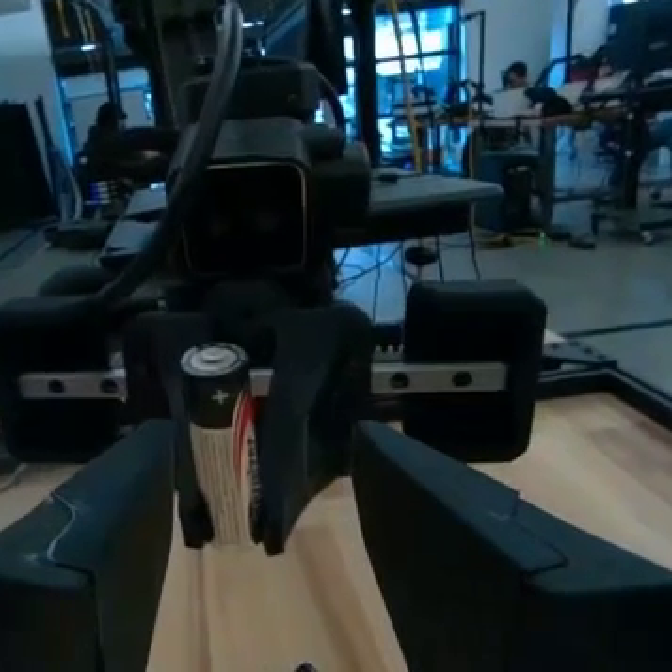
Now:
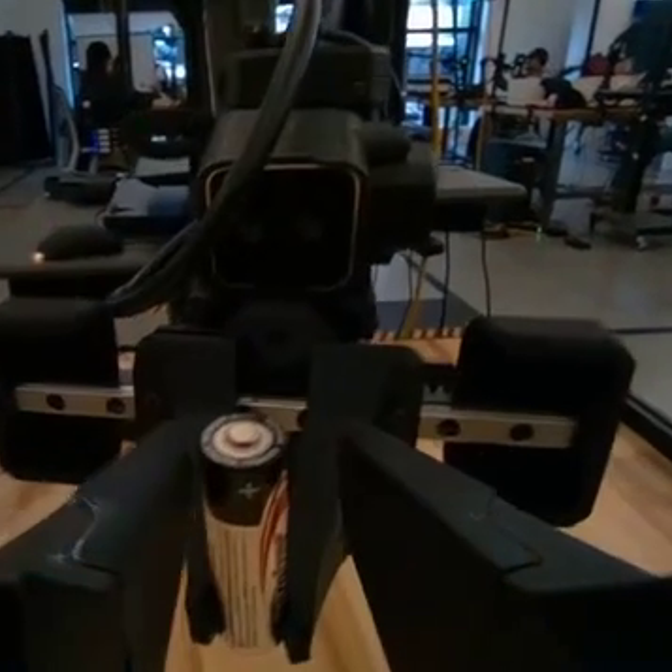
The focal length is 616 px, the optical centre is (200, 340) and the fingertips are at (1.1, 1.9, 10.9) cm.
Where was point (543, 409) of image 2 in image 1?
[479, 358]
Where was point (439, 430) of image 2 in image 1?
[392, 383]
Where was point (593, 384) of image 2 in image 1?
[516, 331]
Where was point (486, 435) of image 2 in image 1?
[432, 384]
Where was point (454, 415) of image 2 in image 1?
[402, 368]
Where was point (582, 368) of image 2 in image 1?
[504, 316]
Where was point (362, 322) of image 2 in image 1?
[321, 296]
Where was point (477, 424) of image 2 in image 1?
[423, 375]
